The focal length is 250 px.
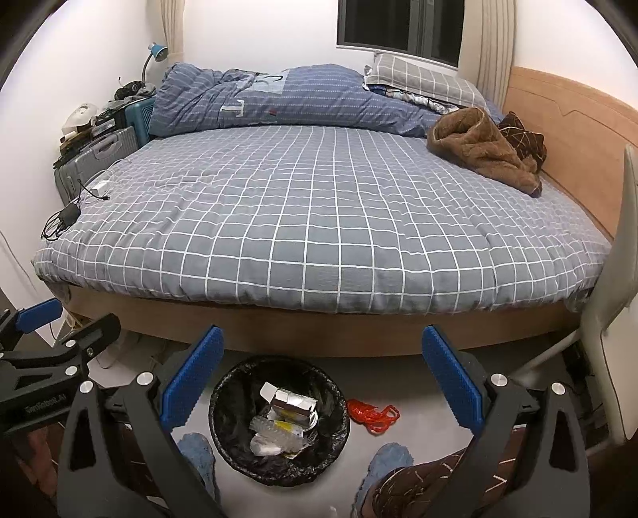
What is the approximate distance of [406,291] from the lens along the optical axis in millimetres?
347

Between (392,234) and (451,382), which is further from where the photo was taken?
(392,234)

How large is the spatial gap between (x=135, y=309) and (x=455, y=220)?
2.327 feet

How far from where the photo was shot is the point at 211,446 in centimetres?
50.7

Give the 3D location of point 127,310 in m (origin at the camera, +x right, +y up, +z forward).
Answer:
(-0.458, -0.117, 0.426)

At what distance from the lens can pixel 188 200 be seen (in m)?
0.448

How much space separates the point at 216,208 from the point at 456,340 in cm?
57.9

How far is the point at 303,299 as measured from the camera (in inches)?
13.53

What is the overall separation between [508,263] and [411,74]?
3.479 feet

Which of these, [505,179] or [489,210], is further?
[505,179]

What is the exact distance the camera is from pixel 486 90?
3.341 feet

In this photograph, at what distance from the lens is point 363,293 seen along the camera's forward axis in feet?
1.133

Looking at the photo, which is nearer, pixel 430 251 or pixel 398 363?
pixel 430 251

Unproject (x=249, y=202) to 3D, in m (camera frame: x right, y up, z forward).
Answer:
(-0.149, 0.114, 0.463)

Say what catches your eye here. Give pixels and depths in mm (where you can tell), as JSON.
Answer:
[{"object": "wooden headboard", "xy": [578, 140]}, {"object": "blue duvet", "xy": [279, 100], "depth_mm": 921}, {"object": "brown fleece", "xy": [479, 152], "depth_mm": 662}]

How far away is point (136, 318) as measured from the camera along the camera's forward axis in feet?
1.469

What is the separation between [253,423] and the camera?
1.680 ft

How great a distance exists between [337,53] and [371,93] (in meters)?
0.469
